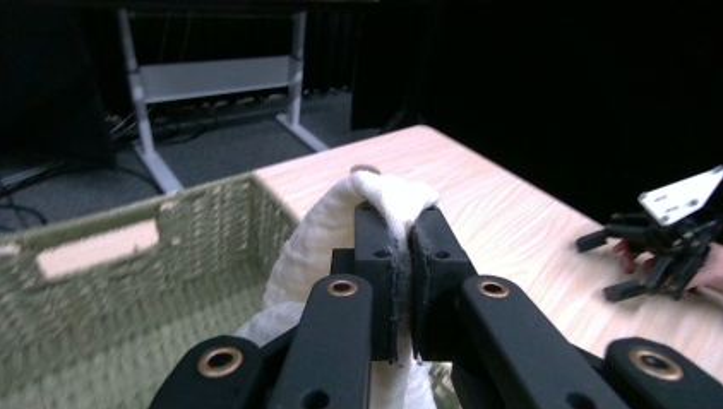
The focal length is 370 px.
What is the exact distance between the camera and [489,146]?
1.520 metres

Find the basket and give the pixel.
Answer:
(101, 257)

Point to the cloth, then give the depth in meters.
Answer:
[384, 194], 0.107 meters

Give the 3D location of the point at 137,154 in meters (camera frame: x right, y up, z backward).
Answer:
(-1.007, 0.224, -1.666)

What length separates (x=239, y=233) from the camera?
0.385 meters

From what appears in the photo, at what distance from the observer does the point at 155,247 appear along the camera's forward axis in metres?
0.332

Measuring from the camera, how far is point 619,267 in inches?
20.60

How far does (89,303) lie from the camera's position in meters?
0.323

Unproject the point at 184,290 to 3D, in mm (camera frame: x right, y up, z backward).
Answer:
(-179, -87, -374)

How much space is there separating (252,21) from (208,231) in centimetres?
170.4

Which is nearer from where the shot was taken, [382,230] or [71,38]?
[382,230]

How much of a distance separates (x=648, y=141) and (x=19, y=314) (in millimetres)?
1388

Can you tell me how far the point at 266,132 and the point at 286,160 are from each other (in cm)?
28.7

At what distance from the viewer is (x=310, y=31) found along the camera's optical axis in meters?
2.234

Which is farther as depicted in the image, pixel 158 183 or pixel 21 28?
pixel 158 183

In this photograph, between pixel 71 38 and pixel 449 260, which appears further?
pixel 71 38

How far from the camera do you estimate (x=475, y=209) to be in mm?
579

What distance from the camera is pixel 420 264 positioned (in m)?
0.084

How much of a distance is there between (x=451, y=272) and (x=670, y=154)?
4.264ft
